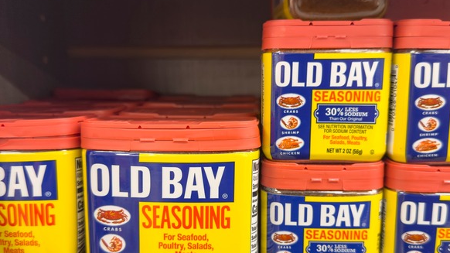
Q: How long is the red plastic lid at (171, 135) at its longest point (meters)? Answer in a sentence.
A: The maximum extent of the red plastic lid at (171, 135) is roughly 0.083 meters.
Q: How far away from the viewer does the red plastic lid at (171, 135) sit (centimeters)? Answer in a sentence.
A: The z-distance from the camera to the red plastic lid at (171, 135) is 31.2 centimeters.
